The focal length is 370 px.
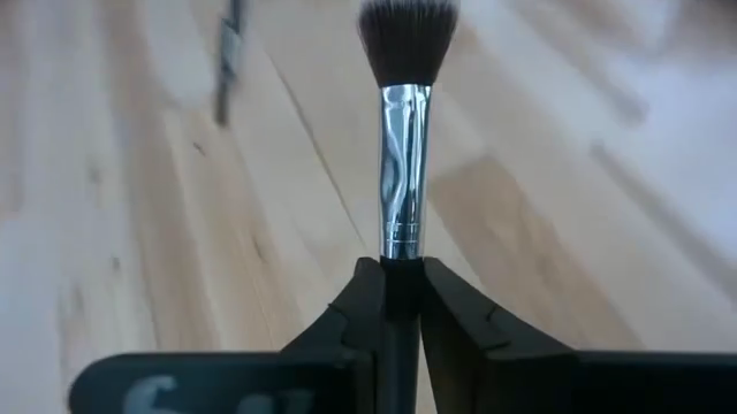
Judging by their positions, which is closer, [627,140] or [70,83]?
[627,140]

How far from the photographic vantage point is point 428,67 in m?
0.09

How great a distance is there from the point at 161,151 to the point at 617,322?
0.27 metres

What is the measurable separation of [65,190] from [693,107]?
14.86 inches

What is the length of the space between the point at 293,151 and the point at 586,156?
0.536ft

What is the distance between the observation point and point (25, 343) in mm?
203

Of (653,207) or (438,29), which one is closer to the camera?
(438,29)

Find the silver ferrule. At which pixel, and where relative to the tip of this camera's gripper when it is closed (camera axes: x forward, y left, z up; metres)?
(401, 184), offset (-0.014, 0.002, 0.026)

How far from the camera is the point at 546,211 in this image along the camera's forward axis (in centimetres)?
18.6

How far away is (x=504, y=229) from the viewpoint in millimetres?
186

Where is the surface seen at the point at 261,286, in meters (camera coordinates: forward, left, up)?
(0.194, 0.057, -0.040)

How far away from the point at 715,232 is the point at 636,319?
5.7 centimetres

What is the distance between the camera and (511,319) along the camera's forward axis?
2.73 inches

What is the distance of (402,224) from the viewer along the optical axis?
9.8cm

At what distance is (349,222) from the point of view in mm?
201

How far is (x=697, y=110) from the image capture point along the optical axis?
194mm

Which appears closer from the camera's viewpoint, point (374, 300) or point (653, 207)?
point (374, 300)

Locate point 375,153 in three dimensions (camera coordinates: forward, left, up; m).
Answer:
(0.216, -0.003, 0.033)
